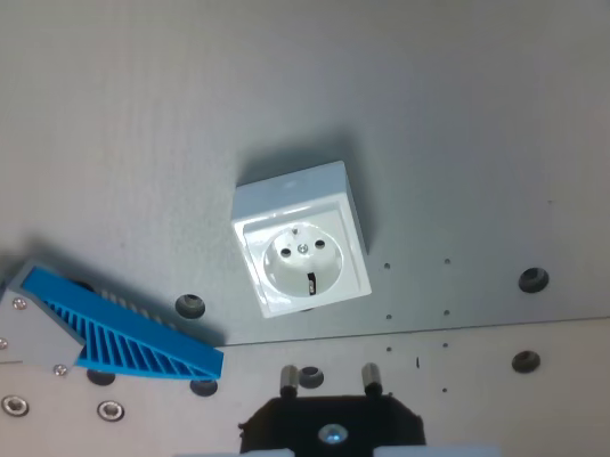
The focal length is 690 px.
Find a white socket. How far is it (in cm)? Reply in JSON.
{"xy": [295, 221], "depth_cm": 34.4}
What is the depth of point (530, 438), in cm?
48.2
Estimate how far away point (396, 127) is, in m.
0.372
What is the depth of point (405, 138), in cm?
37.5
